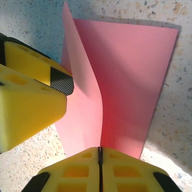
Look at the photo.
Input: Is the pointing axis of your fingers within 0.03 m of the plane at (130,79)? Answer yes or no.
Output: No
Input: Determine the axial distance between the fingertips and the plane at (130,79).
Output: 33 mm
